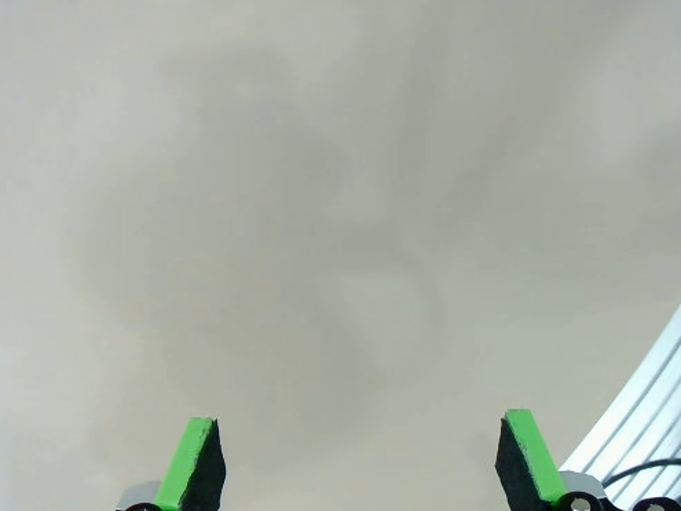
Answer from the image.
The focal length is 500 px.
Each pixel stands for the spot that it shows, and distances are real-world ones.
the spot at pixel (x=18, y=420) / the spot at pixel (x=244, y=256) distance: 24.0 cm.
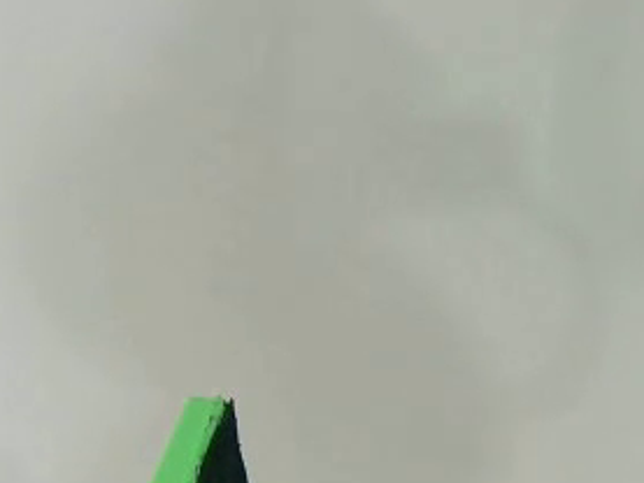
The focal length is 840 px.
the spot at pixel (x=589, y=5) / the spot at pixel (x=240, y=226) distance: 16.5 cm.
